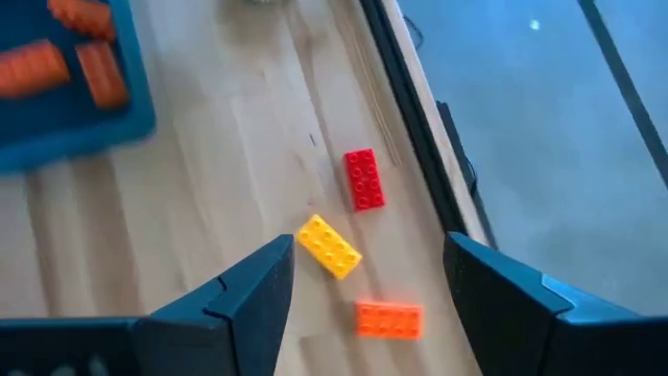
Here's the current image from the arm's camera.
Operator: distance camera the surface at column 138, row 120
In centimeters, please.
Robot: Roughly 32 centimeters from the viewpoint.
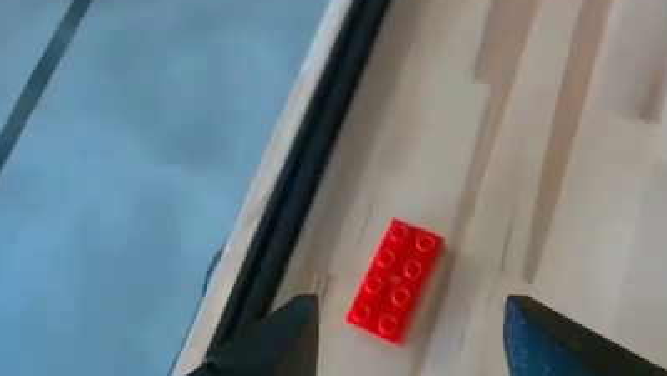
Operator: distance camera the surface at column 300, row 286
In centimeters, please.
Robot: Roughly 32 centimeters from the viewpoint.
